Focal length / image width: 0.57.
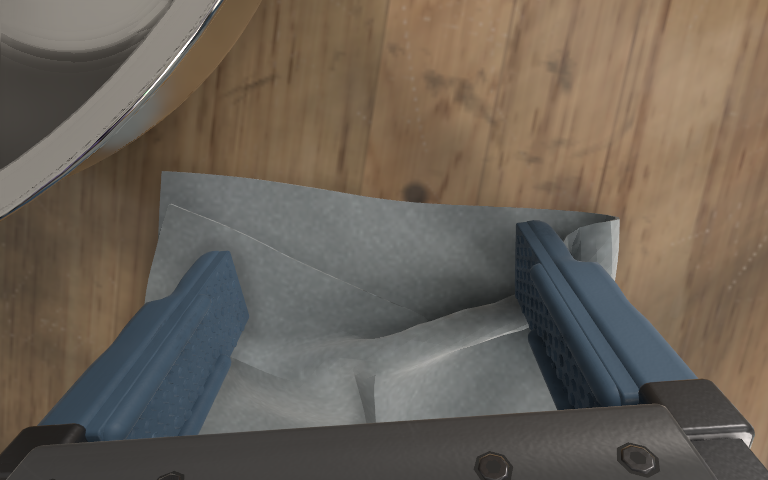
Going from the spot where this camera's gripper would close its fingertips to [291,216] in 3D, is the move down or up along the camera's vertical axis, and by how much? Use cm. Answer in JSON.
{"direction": "up", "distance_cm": 1.9}

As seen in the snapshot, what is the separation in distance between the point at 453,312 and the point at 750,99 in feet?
0.414

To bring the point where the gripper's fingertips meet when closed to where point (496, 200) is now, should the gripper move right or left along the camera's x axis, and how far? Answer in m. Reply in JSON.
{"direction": "right", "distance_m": 0.043}

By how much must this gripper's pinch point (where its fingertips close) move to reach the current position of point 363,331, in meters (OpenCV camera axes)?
(-0.004, 0.022, 0.009)

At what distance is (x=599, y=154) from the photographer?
0.512 ft

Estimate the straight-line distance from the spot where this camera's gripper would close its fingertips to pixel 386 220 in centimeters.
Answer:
1.9

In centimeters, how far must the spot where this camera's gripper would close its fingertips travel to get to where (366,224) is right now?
1.8

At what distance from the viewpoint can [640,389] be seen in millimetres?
76

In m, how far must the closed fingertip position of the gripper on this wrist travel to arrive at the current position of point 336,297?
0.019

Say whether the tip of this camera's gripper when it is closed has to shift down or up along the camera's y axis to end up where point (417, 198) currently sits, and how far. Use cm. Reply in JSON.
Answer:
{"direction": "up", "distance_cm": 2.6}

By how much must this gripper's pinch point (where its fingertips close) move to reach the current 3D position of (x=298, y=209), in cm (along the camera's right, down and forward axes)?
(-2.7, -2.2, 0.5)

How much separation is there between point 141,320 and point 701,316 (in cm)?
18.7

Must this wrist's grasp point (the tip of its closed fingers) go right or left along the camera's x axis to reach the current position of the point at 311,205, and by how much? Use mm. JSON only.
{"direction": "left", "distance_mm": 23}

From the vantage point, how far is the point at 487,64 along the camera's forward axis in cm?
15.3

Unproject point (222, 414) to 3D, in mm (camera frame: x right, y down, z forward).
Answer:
(-61, 66, 168)

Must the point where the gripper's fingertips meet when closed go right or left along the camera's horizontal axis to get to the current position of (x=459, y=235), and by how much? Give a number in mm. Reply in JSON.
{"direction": "right", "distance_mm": 30}

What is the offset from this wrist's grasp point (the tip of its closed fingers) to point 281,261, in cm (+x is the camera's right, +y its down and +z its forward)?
(-3.4, -0.3, 0.7)

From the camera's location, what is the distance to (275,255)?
6.29 inches

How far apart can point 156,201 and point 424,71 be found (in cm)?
10.6

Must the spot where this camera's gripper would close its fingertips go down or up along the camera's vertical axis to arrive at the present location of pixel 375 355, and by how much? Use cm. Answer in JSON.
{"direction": "down", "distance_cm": 2.7}
